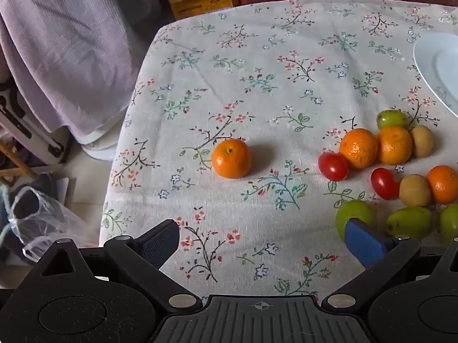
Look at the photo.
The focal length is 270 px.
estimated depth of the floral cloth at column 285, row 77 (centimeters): 29
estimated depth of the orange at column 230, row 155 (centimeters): 21
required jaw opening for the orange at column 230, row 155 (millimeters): 32
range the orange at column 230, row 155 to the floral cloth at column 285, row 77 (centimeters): 13
